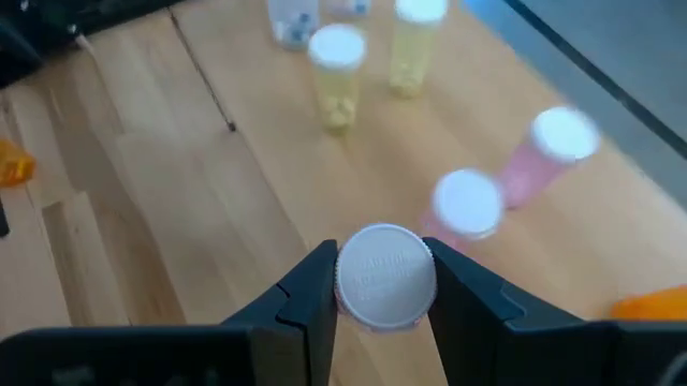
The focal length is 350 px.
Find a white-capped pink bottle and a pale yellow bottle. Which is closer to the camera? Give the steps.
White-capped pink bottle: at (561, 140), depth ≈ 14.6 cm
Pale yellow bottle: at (337, 47), depth ≈ 16.9 cm
Depths: 14.6 < 16.9
Answer: white-capped pink bottle
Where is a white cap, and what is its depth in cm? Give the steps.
Pixel: (384, 263)
Edge pixels: (385, 224), (385, 330)
Size in pixels = 330 - 224 = 106 px
True size ≈ 2.7 cm
Distance from the camera = focal length * true size / size in pixels = 350 * 2.7 / 106 = 8.9 cm
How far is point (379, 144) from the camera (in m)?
0.21
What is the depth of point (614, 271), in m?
0.18
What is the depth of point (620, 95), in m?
1.42
